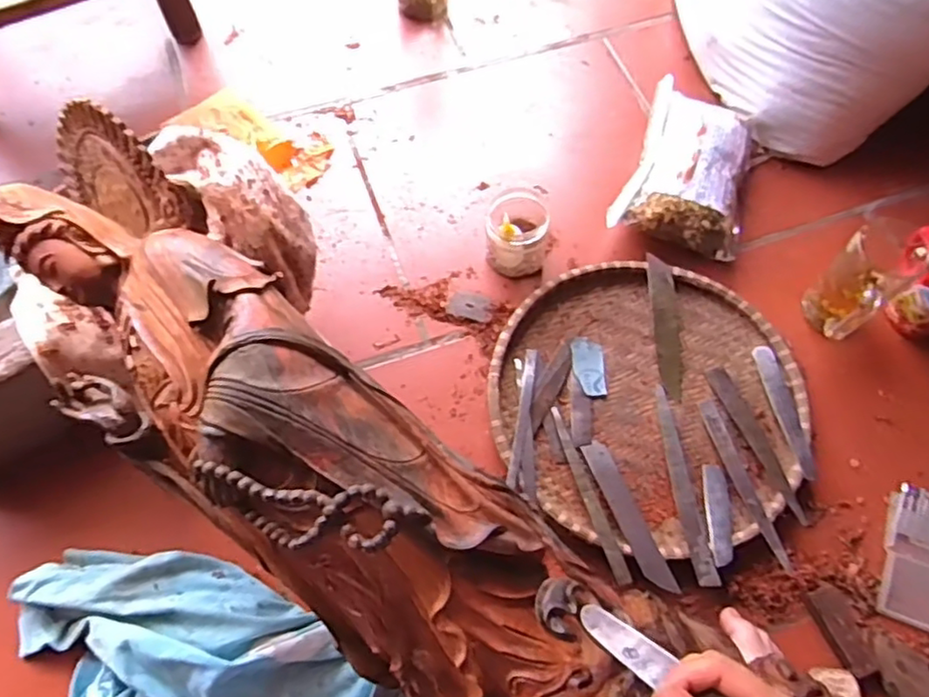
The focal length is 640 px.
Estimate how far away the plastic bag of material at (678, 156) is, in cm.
81.1
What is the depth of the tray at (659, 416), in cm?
70.3
